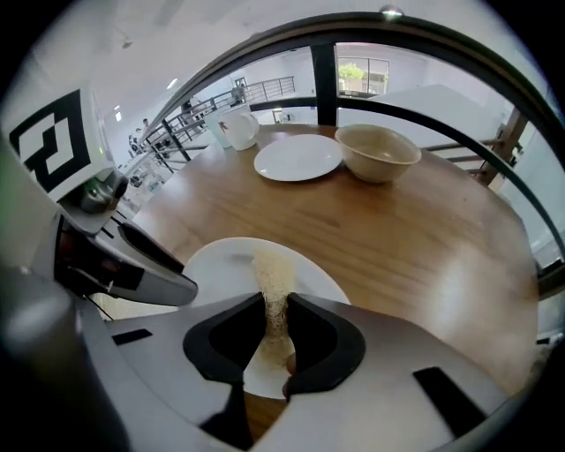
- point (230, 297) depth from viewpoint (cm): 11.8
- the sponge at (272, 268) depth from viewpoint (cm): 10.6
- point (314, 205) depth from viewpoint (cm): 16.1
- point (275, 277) depth from viewpoint (cm): 10.2
- point (340, 256) depth from viewpoint (cm): 12.3
